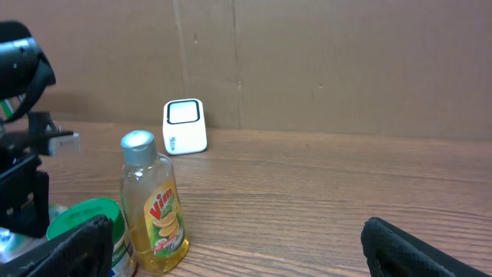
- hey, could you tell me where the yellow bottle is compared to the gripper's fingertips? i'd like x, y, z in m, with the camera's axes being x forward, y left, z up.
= [0.156, 0.092, -0.039]
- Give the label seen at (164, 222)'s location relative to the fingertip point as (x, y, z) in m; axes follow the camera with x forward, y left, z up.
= [0.169, 0.084, -0.056]
